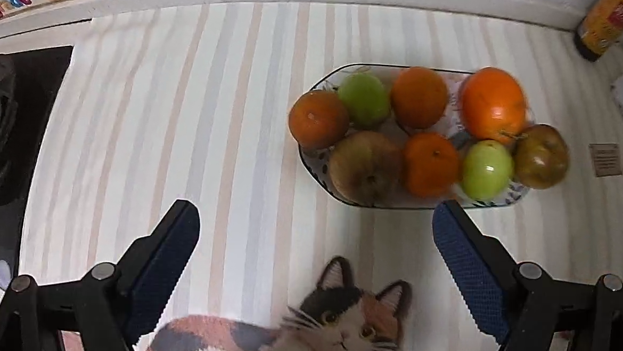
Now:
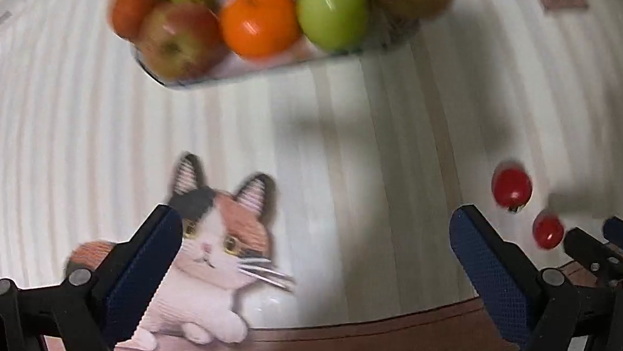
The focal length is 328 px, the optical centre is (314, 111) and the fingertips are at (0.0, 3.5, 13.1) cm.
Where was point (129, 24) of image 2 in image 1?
[320, 139]
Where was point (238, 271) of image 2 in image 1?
out of view
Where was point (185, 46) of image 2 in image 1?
[379, 178]
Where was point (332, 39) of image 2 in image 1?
[481, 195]
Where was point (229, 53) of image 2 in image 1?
[397, 184]
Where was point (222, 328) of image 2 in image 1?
out of view
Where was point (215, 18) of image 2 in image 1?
[399, 155]
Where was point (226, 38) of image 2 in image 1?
[410, 178]
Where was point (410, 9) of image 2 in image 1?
[537, 183]
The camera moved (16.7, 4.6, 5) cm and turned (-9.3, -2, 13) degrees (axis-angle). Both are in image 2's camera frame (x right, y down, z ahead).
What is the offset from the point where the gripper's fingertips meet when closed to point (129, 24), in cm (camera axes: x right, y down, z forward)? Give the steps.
Same point in image 1: (320, 139)
Lens distortion: too large to triangulate
Depth by eye: about 23.4 cm
Right of the camera: about -15.3 cm
Down from the camera: about -7.2 cm
From the fingertips = (right, down, depth) - fingertips = (-15.3, -7.2, 23.4) - (0.0, 3.5, 13.1) = (-15.3, -10.7, 10.3) cm
Is that point where the fingertips would close? no
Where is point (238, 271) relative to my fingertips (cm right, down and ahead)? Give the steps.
Same point in image 1: out of view, so can't triangulate
Depth by eye: about 22.9 cm
Right of the camera: about -5.9 cm
Down from the camera: about 12.5 cm
From the fingertips = (right, down, depth) - fingertips = (-5.9, 12.5, 22.9) - (0.0, 3.5, 13.1) = (-5.9, 9.0, 9.8) cm
Is that point where the fingertips would close? no
